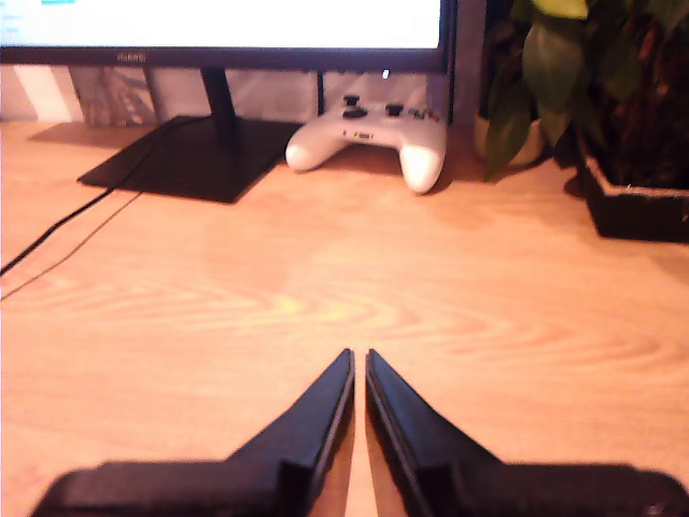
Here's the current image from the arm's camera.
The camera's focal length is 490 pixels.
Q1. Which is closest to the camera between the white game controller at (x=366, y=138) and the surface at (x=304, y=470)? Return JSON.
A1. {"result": "surface at (x=304, y=470)"}

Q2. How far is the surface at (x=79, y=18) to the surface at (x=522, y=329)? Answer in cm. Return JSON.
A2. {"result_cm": 44.6}

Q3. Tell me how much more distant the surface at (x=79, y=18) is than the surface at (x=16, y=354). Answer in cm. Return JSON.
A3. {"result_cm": 12.3}

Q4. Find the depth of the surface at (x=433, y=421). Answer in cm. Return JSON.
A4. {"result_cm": 9.1}

